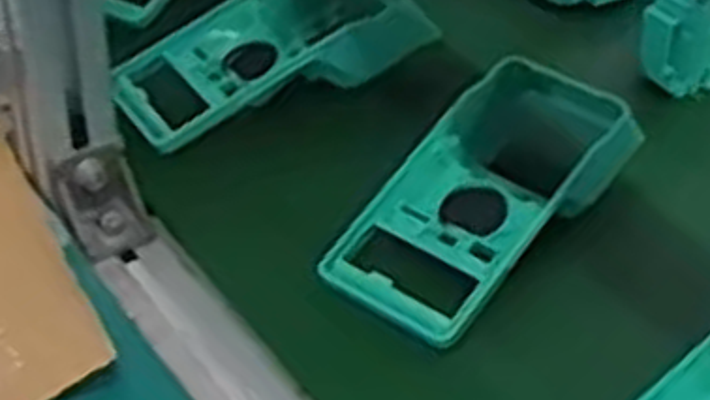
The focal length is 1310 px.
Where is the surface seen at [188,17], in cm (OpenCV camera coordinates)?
(-10.2, -11.1, 80.5)

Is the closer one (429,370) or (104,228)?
(104,228)

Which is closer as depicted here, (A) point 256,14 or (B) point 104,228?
(B) point 104,228

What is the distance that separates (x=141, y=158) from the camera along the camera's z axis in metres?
0.727

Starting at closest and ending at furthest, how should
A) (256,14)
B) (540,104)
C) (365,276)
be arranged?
(365,276) → (540,104) → (256,14)

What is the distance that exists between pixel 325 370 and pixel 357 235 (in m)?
0.123

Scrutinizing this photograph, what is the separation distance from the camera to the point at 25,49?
73.6 cm

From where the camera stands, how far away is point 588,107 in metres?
0.740

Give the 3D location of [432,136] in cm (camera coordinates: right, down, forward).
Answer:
(4.1, -3.3, 68.6)

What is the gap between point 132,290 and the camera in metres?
0.647

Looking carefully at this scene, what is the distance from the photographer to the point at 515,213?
0.666 m

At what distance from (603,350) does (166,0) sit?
35.5 centimetres

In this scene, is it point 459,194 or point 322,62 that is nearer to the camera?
point 459,194

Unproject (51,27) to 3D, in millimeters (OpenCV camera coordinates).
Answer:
(-165, -94, 720)

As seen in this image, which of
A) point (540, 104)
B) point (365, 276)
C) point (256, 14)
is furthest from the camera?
point (256, 14)

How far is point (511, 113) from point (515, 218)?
86 mm

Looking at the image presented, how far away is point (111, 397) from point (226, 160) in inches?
7.88

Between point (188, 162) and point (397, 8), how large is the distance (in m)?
0.151

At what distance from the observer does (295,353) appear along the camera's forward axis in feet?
2.464

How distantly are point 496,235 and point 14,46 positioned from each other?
11.62 inches

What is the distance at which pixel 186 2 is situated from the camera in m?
0.815

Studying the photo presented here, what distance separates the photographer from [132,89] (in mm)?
754

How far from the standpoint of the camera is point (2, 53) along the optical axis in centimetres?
74.4
